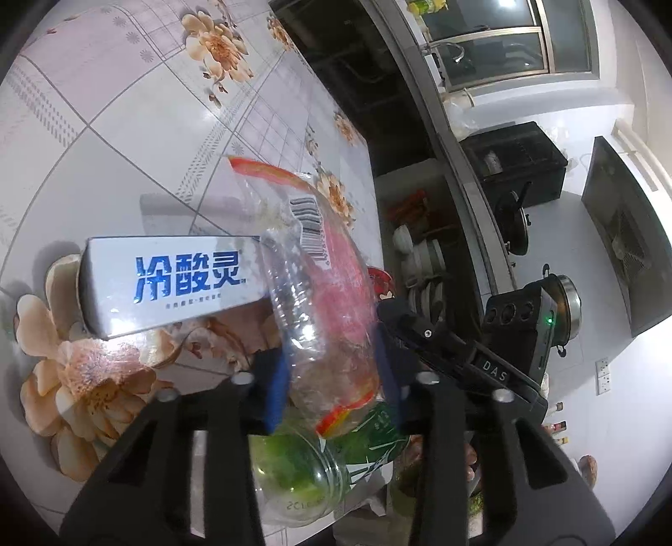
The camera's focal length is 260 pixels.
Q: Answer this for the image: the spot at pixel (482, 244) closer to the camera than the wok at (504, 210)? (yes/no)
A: Yes
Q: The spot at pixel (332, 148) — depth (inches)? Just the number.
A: 16.5
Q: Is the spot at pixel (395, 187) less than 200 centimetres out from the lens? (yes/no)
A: Yes
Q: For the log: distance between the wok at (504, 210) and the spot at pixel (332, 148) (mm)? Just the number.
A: 902
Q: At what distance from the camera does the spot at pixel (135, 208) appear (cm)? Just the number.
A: 10.9
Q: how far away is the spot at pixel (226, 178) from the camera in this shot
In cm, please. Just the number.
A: 18.3
